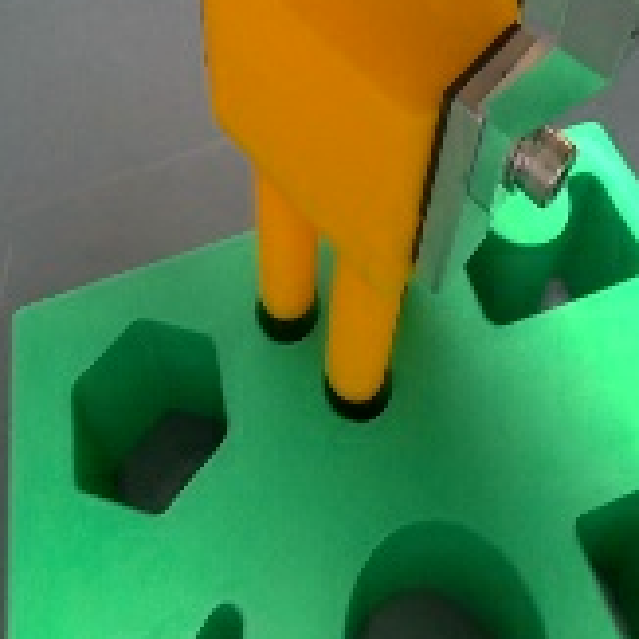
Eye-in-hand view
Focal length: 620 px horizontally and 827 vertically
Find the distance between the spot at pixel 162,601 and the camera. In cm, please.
17.0 cm
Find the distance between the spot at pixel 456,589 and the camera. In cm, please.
20.8 cm
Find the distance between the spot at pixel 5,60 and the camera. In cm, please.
35.0 cm
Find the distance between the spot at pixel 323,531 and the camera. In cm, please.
17.8 cm
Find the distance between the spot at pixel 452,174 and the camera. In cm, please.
11.7 cm
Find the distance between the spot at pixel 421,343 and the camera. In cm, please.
20.3 cm
